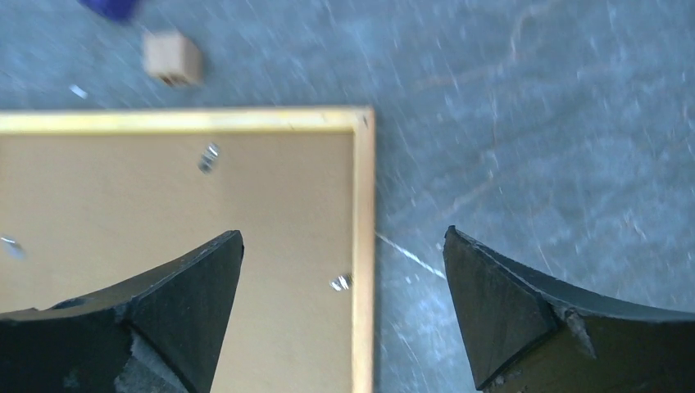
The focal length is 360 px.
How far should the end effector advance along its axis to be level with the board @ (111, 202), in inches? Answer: 4.0 inches.
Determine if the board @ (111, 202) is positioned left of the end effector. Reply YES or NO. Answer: YES.
